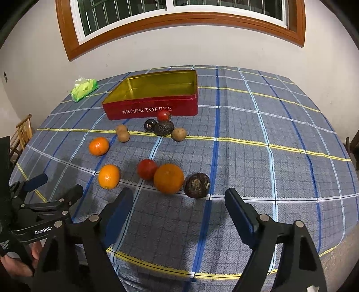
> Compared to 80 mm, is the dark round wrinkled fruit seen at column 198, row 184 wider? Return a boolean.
false
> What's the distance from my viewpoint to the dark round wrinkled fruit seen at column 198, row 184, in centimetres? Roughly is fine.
17
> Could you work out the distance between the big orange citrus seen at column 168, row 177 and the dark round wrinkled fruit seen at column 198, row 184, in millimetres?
39
